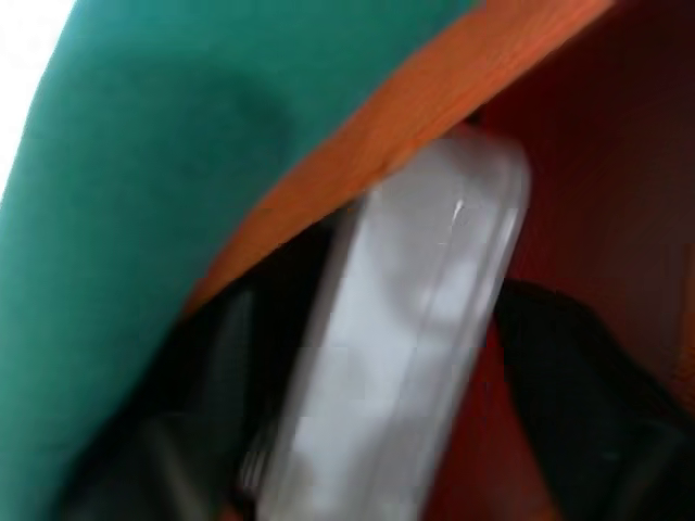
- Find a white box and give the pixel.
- (403, 347)
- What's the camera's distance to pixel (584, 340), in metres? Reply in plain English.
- In camera coordinates, pixel (584, 340) has a depth of 0.071 meters.
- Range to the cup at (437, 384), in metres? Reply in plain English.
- I don't see any cup in this image.
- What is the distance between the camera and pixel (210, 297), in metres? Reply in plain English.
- The depth of pixel (210, 297) is 0.068 meters.
